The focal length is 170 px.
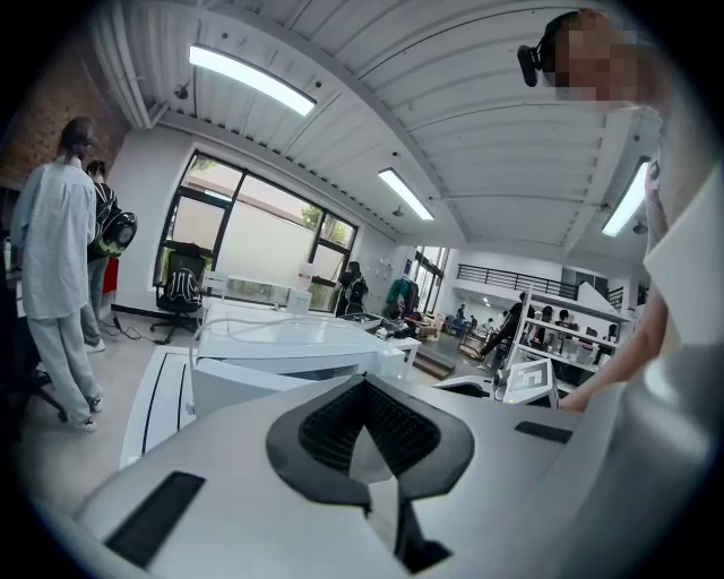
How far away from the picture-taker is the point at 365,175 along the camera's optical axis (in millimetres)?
2389

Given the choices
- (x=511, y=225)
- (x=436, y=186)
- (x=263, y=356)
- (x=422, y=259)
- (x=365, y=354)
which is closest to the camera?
(x=263, y=356)

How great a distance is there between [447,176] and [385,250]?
8.454 ft

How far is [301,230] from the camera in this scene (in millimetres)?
3187

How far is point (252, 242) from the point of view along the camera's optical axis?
2.64 m

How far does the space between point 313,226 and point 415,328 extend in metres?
3.41

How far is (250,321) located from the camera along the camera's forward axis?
0.36 meters

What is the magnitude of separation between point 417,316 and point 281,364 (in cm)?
468.0

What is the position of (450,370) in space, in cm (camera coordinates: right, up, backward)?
(164.7, -146.6, -277.7)

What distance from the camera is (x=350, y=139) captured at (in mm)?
1691

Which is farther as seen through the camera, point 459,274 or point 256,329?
point 459,274

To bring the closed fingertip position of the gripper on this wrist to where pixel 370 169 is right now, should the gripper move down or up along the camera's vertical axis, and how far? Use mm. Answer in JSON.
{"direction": "up", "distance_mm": 1856}

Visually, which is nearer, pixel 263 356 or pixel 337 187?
pixel 263 356

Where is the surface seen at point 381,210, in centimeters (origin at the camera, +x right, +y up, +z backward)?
(44.0, 174.8, -349.0)

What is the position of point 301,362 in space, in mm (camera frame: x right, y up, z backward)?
(-111, -133, -293)

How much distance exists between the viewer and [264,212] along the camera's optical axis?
2631mm

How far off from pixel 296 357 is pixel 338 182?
327.4 cm

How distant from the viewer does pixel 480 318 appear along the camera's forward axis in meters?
5.02

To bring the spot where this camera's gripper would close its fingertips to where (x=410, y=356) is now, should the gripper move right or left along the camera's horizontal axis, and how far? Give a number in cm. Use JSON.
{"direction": "right", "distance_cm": 56.1}

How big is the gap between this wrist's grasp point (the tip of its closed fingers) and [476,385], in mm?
233

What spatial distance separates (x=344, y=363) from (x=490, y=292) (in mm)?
6163

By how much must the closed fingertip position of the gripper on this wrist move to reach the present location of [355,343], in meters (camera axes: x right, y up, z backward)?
(-0.024, -0.088, -0.341)

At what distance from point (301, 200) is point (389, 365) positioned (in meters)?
3.50

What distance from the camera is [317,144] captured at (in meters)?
1.86

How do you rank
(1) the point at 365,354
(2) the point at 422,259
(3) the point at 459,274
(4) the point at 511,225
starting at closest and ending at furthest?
(1) the point at 365,354
(4) the point at 511,225
(2) the point at 422,259
(3) the point at 459,274

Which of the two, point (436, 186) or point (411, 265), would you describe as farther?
point (411, 265)

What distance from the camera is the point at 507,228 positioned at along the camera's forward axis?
241.1 centimetres
